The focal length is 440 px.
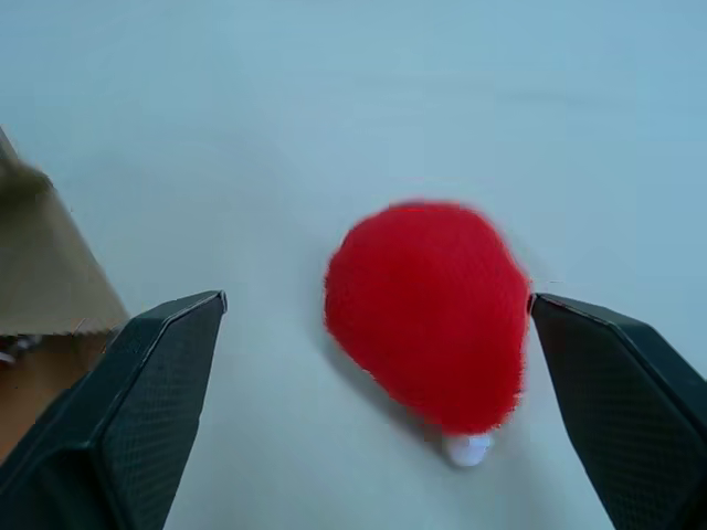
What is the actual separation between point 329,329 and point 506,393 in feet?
0.17

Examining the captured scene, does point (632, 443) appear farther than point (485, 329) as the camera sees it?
No

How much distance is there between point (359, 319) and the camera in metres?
0.13

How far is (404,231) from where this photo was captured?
124 millimetres

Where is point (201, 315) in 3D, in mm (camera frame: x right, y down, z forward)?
(-29, 10, 88)

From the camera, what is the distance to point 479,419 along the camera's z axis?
0.376 ft

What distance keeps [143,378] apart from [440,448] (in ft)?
0.31

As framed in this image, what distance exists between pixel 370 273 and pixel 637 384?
73 millimetres

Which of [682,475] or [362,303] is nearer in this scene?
[682,475]

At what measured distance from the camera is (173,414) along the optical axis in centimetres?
7.3

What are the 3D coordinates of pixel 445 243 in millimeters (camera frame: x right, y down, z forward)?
(27, -6, 119)

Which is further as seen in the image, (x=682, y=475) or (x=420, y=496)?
(x=420, y=496)

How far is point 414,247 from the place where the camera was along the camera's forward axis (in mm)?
120

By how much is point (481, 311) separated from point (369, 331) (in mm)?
32

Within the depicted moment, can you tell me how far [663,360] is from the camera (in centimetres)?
6.4

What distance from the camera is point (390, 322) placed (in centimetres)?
12.2

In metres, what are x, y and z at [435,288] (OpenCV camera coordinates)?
(0.023, 0.006, 0.116)

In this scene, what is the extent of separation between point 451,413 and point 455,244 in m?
0.04

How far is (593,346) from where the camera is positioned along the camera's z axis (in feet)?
0.25

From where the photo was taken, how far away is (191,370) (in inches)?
3.22
